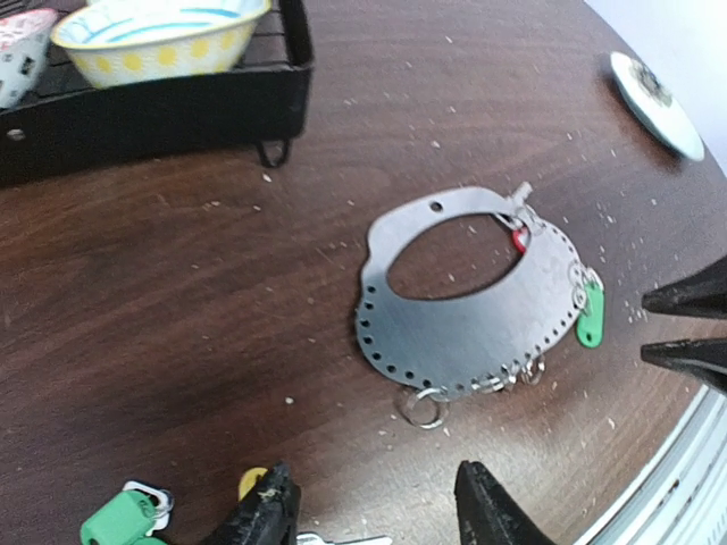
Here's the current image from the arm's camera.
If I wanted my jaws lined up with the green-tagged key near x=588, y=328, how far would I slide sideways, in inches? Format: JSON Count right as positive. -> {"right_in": 6}
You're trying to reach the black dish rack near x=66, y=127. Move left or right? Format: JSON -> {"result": "left"}
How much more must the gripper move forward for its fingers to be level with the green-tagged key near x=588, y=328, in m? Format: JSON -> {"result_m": 0.14}
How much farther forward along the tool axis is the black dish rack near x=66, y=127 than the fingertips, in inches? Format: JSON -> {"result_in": 3}
